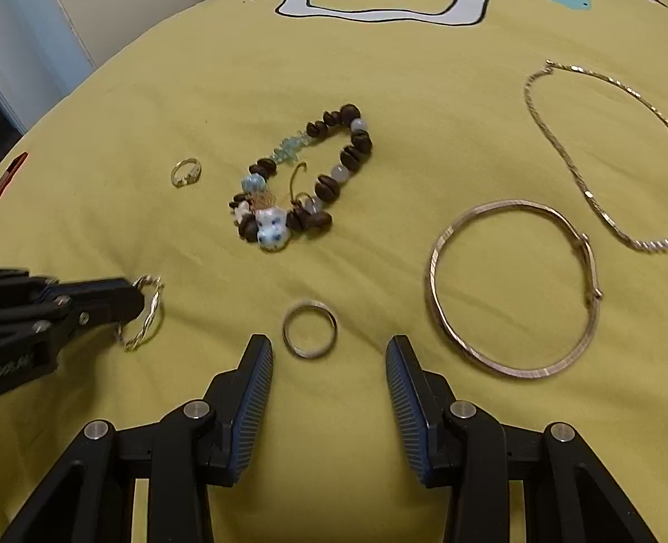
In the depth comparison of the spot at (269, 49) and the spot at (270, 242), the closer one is the spot at (270, 242).
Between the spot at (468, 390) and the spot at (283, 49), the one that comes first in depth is the spot at (468, 390).
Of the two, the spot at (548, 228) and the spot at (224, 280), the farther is the spot at (224, 280).
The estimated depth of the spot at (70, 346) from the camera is 0.14 m.
